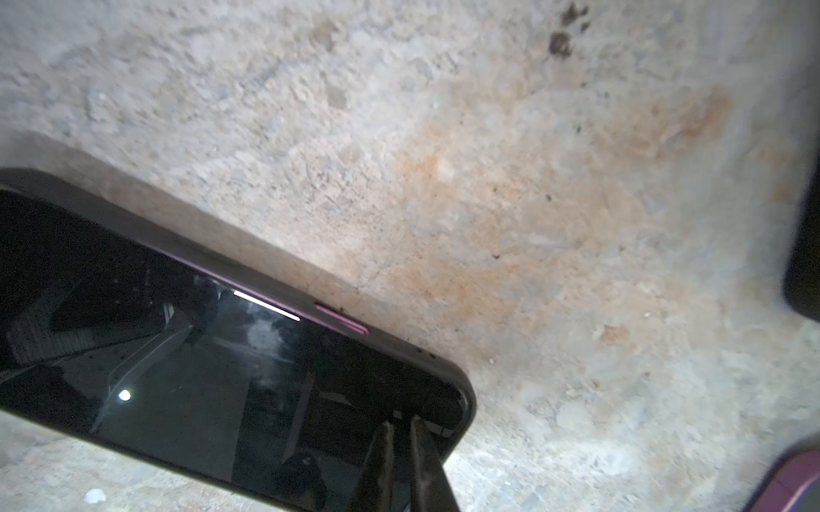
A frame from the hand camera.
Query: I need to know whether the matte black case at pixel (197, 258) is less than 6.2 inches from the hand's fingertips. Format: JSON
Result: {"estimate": true}
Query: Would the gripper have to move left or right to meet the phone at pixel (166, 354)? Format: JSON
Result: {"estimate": "left"}
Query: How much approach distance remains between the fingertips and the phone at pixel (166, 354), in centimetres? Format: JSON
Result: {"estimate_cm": 0.5}
